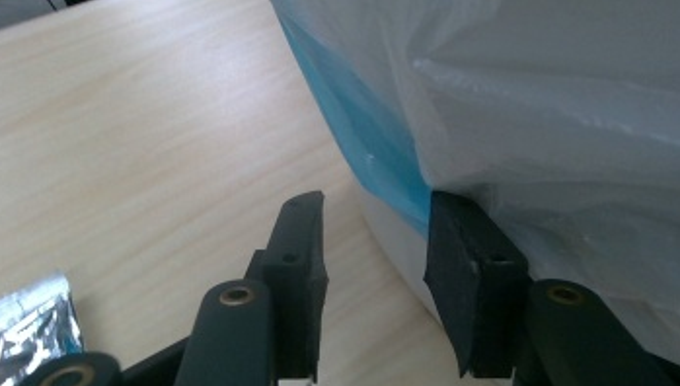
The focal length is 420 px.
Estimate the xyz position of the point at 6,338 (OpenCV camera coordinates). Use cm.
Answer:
(-11.7, 5.1, 14.5)

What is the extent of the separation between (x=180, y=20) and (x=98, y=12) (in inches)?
2.56

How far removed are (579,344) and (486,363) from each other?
2.4cm

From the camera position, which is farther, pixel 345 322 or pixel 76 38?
pixel 76 38

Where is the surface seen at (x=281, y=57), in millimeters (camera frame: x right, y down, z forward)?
(-38, -87, 273)

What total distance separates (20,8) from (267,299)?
180.9 cm

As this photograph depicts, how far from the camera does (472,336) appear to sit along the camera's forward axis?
3.08 inches

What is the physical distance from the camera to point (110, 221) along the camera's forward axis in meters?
0.197

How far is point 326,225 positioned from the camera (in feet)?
0.634

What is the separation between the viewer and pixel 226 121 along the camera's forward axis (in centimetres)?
23.7

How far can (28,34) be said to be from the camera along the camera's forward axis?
0.964ft

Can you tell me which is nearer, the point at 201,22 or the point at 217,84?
the point at 217,84

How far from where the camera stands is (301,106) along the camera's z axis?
24.4 cm

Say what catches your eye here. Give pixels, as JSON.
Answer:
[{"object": "bagged cooker", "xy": [556, 84]}]

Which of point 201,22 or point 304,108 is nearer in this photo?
point 304,108

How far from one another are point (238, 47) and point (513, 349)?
0.258 meters

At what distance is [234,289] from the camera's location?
0.072m

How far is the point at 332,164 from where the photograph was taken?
0.216 m
